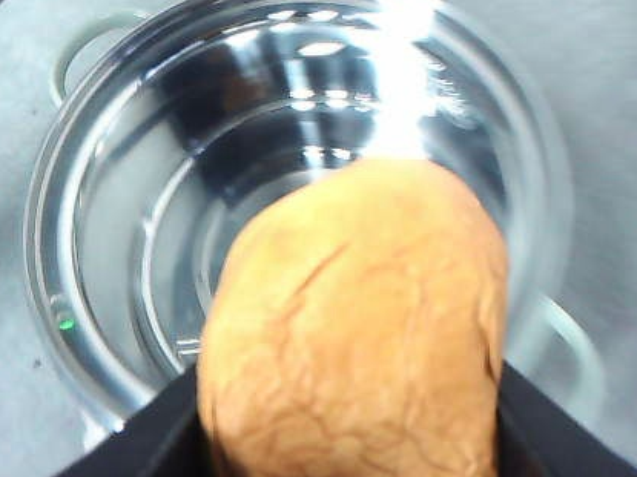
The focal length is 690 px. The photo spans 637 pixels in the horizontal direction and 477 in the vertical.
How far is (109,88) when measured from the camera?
0.35 meters

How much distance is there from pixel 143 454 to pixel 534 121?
0.26m

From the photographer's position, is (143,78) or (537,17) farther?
(537,17)

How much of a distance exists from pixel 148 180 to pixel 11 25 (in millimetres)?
226

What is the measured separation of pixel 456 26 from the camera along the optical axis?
316mm

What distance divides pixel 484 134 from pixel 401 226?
25.0cm

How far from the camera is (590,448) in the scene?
0.08 m

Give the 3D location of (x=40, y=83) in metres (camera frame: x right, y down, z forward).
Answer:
(-0.200, -0.112, 0.506)

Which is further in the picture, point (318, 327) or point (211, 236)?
point (211, 236)

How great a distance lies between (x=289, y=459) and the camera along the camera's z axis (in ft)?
0.28

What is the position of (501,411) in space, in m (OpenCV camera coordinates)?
(0.023, 0.022, 0.087)

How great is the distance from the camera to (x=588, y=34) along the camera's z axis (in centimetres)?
47.0

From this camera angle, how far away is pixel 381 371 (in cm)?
8.6

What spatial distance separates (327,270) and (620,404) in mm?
353

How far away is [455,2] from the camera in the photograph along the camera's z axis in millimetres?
490

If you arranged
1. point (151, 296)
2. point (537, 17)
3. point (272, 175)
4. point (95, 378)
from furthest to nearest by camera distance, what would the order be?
1. point (537, 17)
2. point (272, 175)
3. point (151, 296)
4. point (95, 378)

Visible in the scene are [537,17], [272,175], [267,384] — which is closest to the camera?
[267,384]

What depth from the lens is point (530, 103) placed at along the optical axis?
0.989 feet

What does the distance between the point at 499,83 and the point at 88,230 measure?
8.30 inches

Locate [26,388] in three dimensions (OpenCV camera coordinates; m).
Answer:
(-0.176, 0.090, 0.433)

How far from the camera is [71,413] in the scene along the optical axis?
0.43 metres

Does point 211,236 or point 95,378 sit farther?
point 211,236
